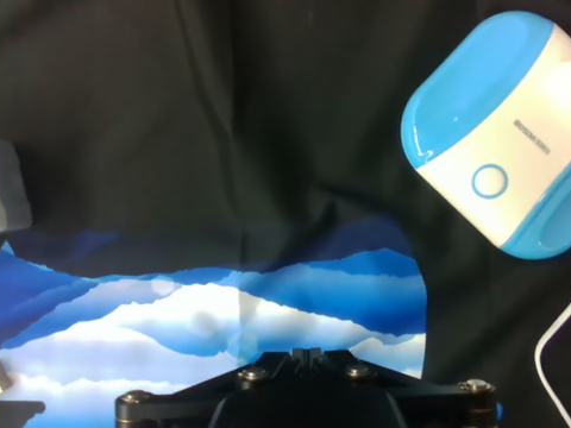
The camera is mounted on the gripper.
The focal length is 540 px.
Q1. What's the range from the camera to pixel (228, 357)? Use centimeters. Use a full sentence.
A1. The range from the camera to pixel (228, 357) is 43.8 cm.

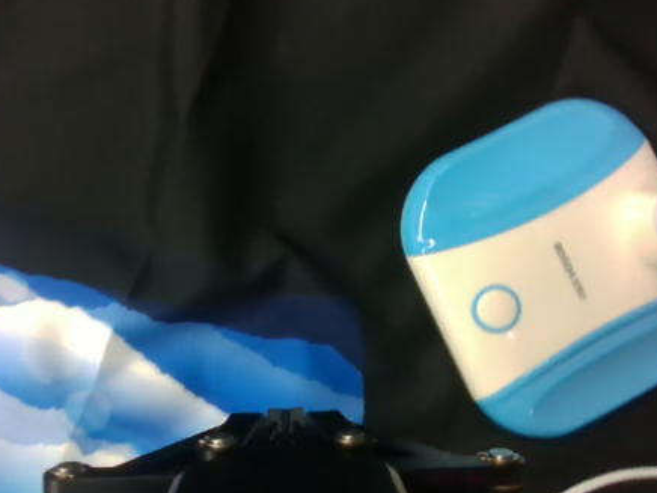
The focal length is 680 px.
Q2. What's the range from the camera to pixel (391, 281)? Use centimeters. Use a full sentence.
A2. The range from the camera to pixel (391, 281) is 40.1 cm.

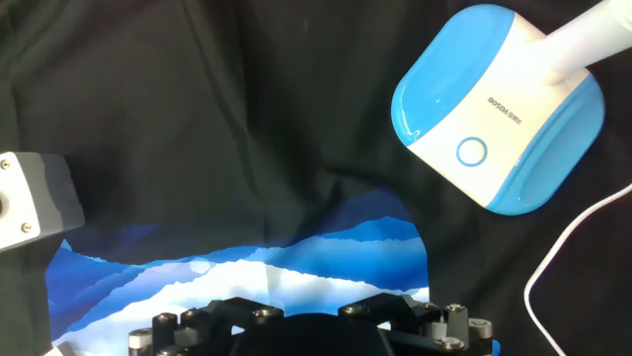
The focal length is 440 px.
Q3. What's the range from the camera to pixel (259, 233)? Use centimeters. Use a full sentence.
A3. The range from the camera to pixel (259, 233) is 41.4 cm.

